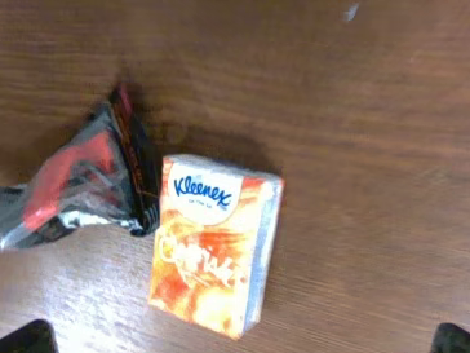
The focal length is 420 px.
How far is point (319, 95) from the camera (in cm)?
18.6
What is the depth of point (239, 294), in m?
0.180
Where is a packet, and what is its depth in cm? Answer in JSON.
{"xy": [221, 198], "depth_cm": 17.6}
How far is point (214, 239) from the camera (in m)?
0.181
